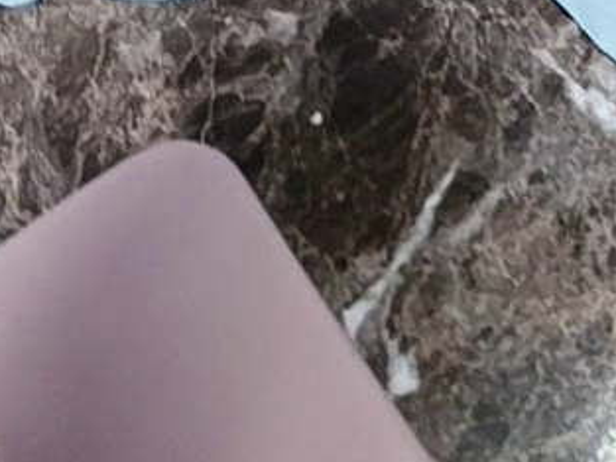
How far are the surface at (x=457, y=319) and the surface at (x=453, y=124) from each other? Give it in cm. Somewhere around 4.4 cm.
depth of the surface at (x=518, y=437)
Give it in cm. Roughly 13.0 cm from the viewpoint.
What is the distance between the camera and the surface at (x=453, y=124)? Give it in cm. Somewhere near 14.9 cm.
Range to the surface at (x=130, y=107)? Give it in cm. Estimated at 16.0 cm.
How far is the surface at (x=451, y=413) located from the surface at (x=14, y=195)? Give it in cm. About 11.4 cm, straight-line.
